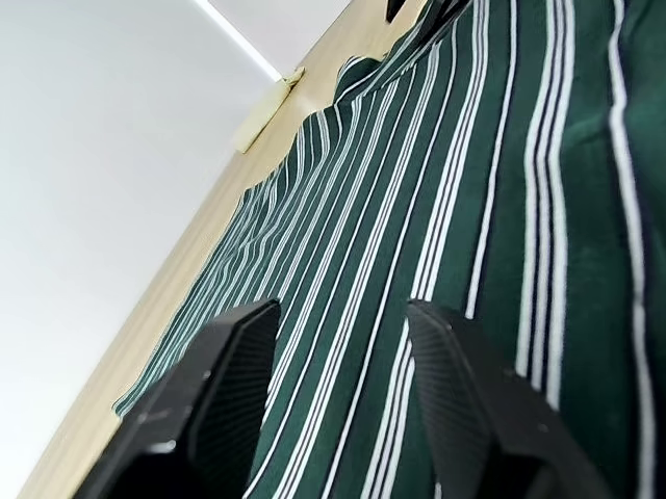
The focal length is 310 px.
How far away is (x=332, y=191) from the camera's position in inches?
10.11

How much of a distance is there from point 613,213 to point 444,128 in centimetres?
10.9

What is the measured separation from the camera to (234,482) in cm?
6.6

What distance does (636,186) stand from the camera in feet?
0.305

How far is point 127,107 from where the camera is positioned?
2.114 ft

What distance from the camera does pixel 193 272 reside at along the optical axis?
0.482 metres

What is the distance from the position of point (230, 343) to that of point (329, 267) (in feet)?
0.442

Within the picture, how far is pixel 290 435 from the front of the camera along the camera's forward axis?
0.487ft

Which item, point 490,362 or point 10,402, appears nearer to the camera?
point 490,362

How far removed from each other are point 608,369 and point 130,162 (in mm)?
790

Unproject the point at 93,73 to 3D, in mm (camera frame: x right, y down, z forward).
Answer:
(-473, -380, 605)

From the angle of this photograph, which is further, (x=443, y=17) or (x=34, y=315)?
(x=34, y=315)

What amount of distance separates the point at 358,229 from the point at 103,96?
70.7cm

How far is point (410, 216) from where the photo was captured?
0.540 feet

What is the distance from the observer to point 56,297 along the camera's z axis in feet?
1.835

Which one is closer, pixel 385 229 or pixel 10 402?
pixel 385 229

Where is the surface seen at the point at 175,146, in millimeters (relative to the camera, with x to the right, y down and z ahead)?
(-360, -275, 703)
